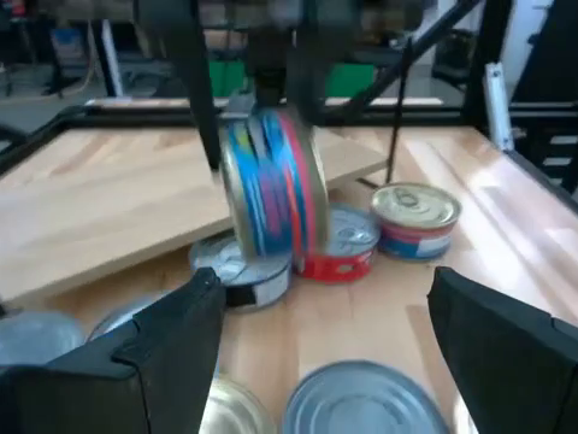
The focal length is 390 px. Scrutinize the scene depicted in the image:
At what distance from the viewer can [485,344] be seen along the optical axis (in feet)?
0.258

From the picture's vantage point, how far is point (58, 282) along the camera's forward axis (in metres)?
0.282

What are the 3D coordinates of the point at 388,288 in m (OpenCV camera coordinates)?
(0.086, 0.062, 0.339)

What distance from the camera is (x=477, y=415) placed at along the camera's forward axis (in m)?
0.082

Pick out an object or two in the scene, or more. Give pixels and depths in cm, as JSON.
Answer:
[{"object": "held tin", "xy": [276, 181], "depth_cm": 18.1}]

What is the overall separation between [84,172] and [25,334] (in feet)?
0.757

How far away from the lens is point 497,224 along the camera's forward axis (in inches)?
16.72

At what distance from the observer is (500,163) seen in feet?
1.853

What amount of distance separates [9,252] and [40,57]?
15.126 feet

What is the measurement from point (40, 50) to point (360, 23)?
188.47 inches

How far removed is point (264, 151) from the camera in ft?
0.615

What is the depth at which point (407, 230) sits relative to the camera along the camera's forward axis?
35.1 centimetres

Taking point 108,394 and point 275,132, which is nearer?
point 108,394

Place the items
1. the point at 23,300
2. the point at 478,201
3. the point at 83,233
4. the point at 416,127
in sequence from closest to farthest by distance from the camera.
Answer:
the point at 23,300 < the point at 83,233 < the point at 478,201 < the point at 416,127

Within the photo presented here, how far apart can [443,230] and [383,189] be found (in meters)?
0.078

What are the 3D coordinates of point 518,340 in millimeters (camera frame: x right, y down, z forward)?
(41, 22, 69)

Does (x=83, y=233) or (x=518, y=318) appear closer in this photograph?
(x=518, y=318)

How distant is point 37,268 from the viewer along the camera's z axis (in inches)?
11.54
